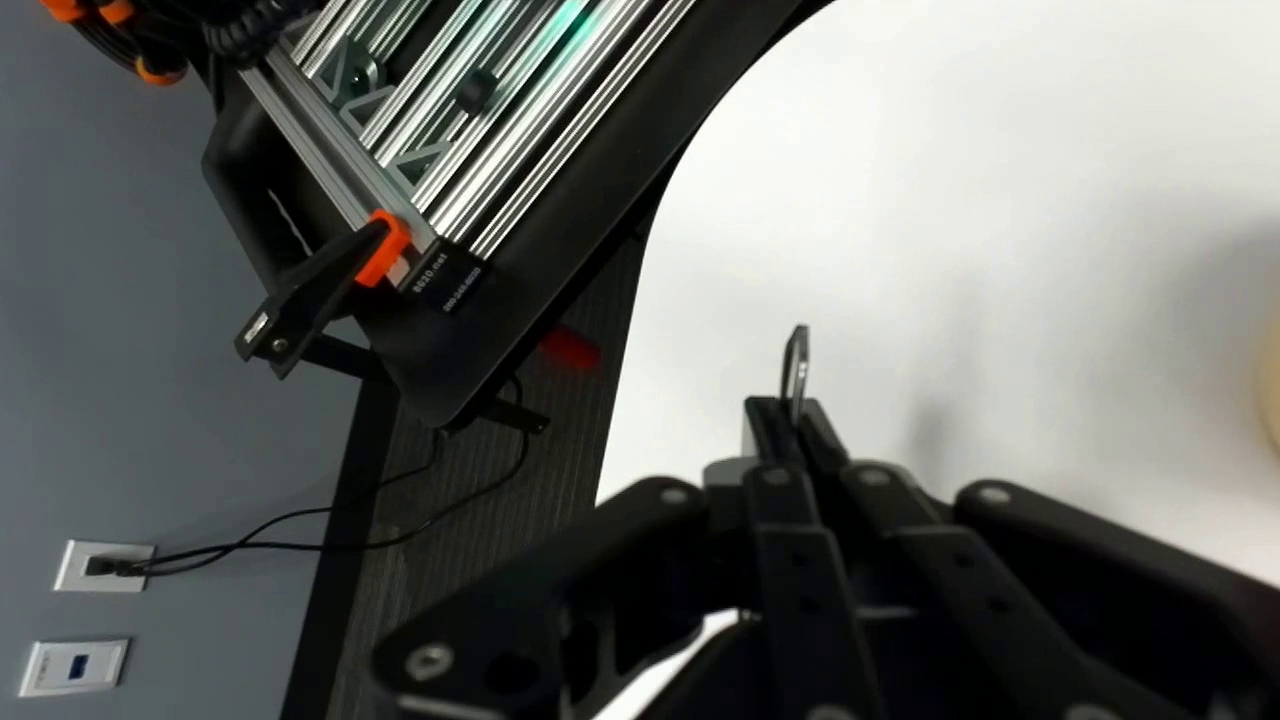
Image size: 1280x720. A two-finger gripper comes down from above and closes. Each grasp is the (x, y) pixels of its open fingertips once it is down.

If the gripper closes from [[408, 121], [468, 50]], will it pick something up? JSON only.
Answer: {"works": false, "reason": "misses"}

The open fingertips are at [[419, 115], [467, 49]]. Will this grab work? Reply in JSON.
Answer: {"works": false, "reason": "misses"}

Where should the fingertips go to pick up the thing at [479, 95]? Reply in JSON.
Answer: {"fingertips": [[467, 140], [524, 73]]}

